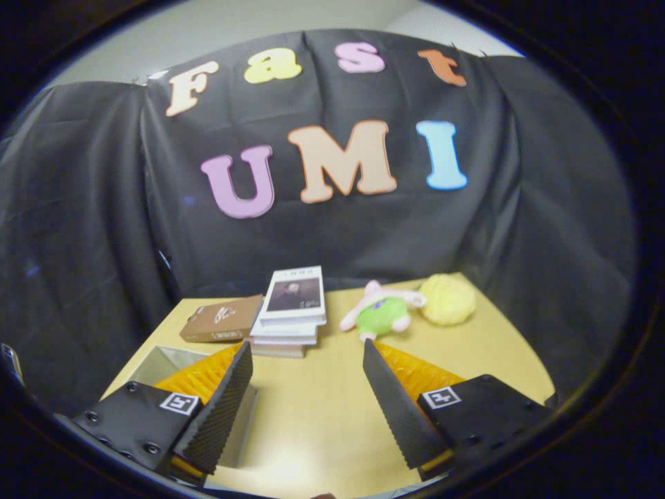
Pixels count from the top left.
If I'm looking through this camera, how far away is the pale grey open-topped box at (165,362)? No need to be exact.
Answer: Depth: 34 cm.
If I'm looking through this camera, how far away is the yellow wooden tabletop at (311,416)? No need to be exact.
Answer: Depth: 33 cm.
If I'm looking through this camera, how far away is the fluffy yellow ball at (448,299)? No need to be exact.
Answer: Depth: 53 cm.
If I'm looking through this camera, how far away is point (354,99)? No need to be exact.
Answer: Depth: 68 cm.
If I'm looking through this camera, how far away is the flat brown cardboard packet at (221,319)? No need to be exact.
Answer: Depth: 59 cm.
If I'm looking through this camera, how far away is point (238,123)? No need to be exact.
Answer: Depth: 71 cm.
